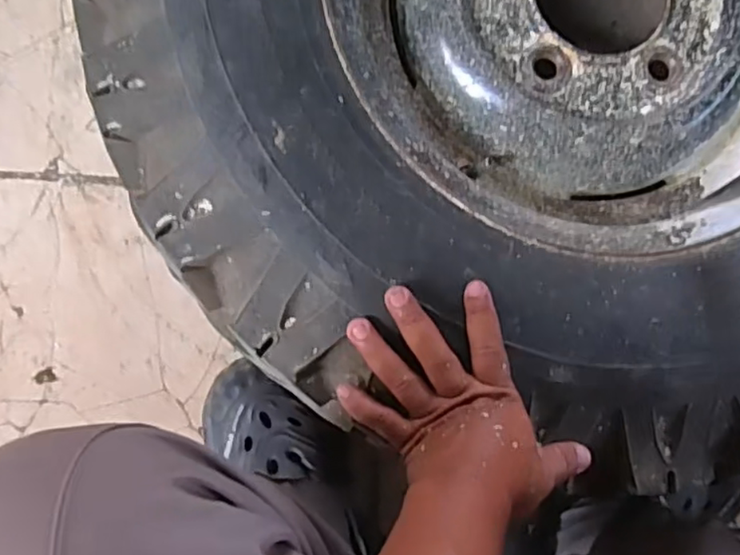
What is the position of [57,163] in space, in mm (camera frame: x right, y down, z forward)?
(-287, -106, 625)

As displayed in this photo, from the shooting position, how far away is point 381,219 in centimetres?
42.6

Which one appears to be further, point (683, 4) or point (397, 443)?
point (683, 4)

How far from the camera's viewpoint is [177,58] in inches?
16.89

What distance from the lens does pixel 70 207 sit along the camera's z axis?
2.041 ft

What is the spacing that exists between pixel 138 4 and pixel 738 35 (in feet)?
1.496

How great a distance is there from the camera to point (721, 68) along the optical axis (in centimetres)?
49.3

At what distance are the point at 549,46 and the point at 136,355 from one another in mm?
452

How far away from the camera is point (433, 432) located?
39.0 cm

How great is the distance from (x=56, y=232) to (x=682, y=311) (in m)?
0.545

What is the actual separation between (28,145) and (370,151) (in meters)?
0.365

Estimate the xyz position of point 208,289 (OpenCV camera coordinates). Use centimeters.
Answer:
(-10.9, 0.8, 45.3)

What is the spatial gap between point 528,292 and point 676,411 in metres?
0.134

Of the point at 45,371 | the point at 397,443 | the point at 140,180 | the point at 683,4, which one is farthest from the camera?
the point at 45,371

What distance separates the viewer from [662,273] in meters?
0.448

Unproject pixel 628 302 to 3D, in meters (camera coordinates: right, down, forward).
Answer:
(0.185, 0.018, 0.436)

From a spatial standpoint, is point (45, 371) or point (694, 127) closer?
point (694, 127)

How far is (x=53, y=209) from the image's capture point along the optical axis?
61.9cm

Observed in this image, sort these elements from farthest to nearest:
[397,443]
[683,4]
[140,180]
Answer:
1. [683,4]
2. [140,180]
3. [397,443]

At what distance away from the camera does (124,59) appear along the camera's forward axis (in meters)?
0.435

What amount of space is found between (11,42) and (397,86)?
1.266 ft

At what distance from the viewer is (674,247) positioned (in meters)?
0.469

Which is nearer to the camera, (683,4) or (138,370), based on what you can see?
(683,4)
